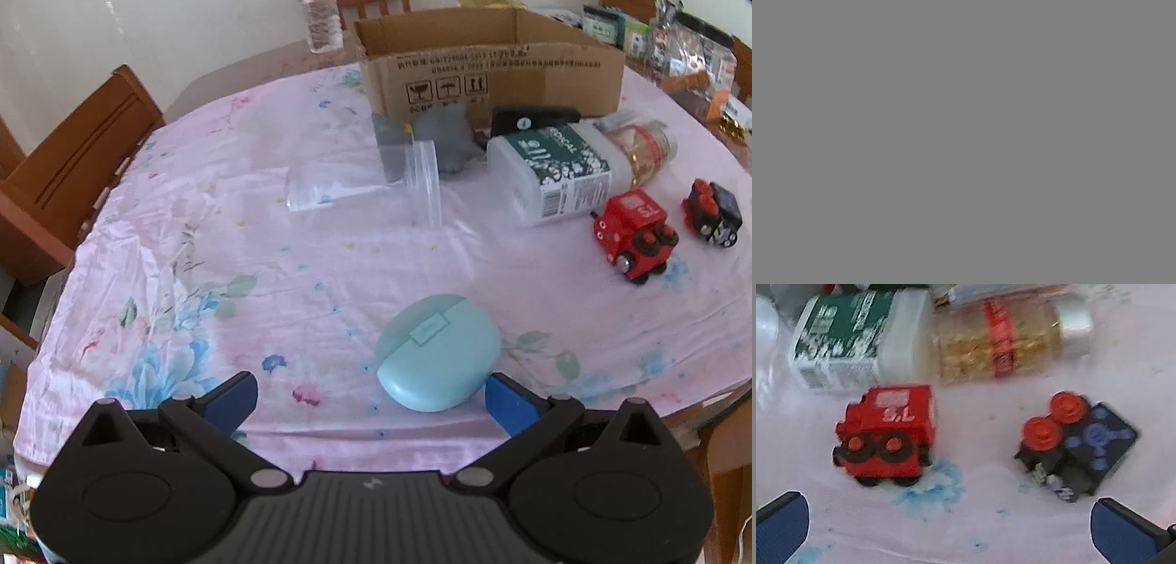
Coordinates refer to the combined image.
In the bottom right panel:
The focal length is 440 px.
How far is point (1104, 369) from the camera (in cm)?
26.5
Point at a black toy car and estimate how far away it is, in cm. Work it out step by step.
Location: (1075, 447)
Opposite edges: (1042, 484), (1102, 403)
Size in the image = √((1102 − 1042)² + (484 − 403)²) = 101 px
Real size ≈ 5.2 cm
Depth = focal length × real size ÷ size in the image = 440 × 5.2 ÷ 101 = 22.7 cm
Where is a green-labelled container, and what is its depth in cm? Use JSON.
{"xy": [860, 338], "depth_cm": 24.6}
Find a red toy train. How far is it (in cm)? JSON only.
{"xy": [887, 435], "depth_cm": 22.4}
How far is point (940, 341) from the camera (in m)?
0.24
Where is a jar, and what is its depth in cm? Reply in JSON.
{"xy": [1007, 341], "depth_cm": 23.9}
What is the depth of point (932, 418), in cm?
23.9
